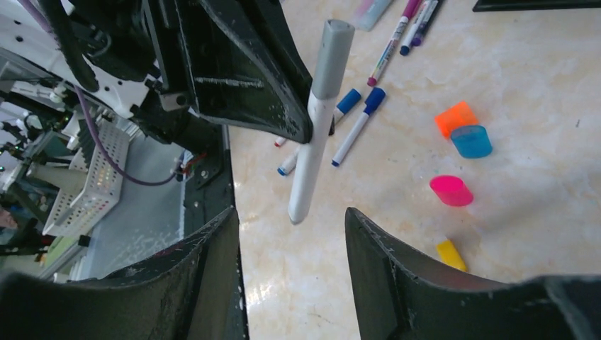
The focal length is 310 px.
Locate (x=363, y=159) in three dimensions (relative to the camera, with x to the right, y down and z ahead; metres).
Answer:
(0.070, -0.015, 0.342)

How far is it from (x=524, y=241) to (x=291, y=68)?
8.06 inches

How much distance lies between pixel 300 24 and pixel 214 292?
563 millimetres

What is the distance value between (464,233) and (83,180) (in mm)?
985

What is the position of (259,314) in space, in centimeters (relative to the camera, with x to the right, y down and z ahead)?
(-4.7, 16.0, 34.2)

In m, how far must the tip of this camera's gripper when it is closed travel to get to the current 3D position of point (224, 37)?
0.10

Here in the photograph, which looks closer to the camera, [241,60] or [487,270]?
[241,60]

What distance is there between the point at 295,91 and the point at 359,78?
0.893ft

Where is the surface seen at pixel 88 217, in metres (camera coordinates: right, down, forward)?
(-0.528, 0.112, 0.754)

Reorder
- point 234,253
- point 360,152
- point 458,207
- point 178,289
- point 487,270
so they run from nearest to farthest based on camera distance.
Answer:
point 178,289, point 234,253, point 487,270, point 458,207, point 360,152

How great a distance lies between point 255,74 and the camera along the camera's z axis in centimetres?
15.2

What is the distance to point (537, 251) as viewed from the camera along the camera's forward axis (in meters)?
0.21

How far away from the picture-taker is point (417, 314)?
63 mm

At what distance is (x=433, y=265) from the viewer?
8.2 centimetres

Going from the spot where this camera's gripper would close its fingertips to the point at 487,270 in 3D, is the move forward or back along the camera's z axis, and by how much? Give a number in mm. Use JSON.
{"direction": "forward", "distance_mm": 75}

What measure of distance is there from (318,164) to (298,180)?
0.050 feet

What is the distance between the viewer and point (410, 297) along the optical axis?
0.219 feet

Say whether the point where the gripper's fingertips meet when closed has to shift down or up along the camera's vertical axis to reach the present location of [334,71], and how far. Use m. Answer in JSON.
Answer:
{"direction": "up", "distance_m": 0.061}

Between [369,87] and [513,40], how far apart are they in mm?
152

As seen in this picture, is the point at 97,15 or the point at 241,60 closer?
the point at 241,60

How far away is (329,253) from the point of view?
31.8 centimetres

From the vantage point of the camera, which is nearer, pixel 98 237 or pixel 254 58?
pixel 254 58

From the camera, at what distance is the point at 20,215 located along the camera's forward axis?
9.690ft

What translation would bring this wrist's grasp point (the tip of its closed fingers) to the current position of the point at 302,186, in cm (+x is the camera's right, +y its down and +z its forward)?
(0.5, -1.3, 1.8)

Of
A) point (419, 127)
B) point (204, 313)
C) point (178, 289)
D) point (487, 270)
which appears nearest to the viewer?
point (178, 289)

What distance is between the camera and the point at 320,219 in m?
0.34

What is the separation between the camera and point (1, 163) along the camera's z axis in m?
2.47
